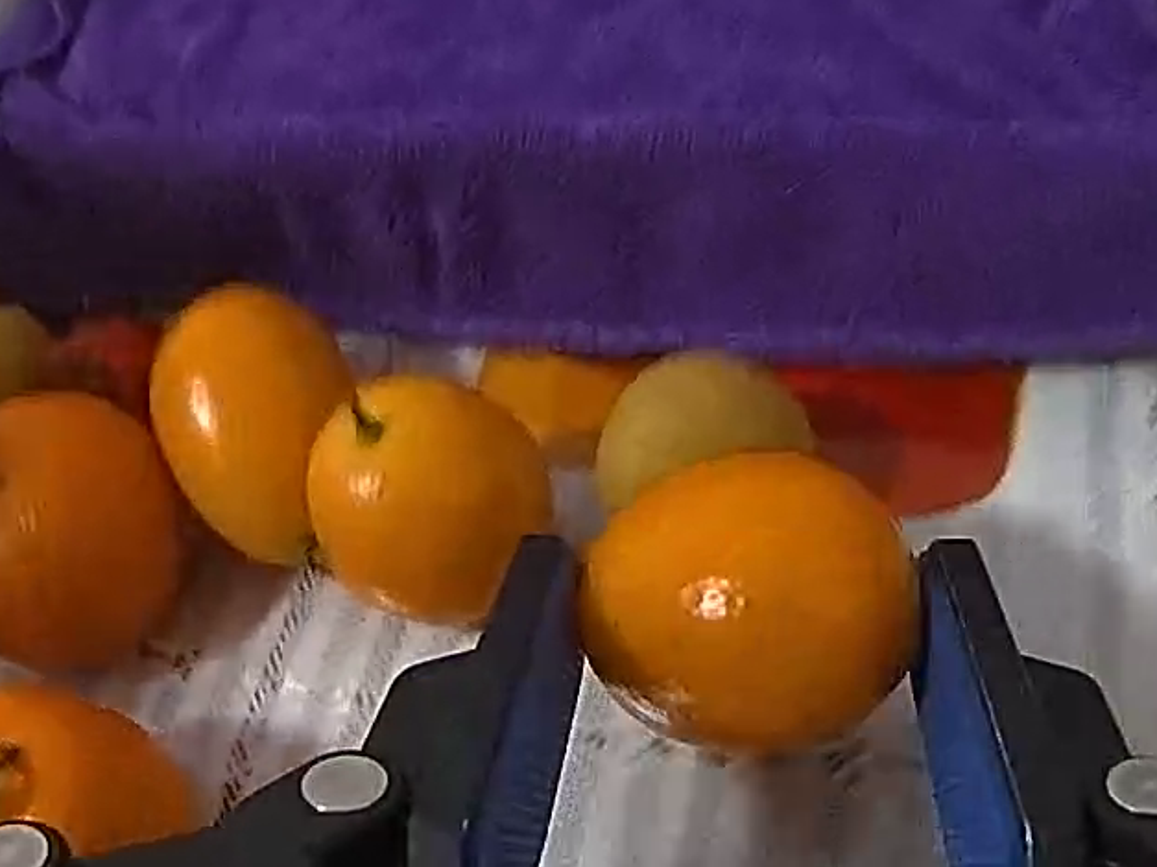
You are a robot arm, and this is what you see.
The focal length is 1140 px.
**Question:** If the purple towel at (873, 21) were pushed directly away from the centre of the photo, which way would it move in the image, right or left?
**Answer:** Right.

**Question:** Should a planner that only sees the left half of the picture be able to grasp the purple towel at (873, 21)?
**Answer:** No.

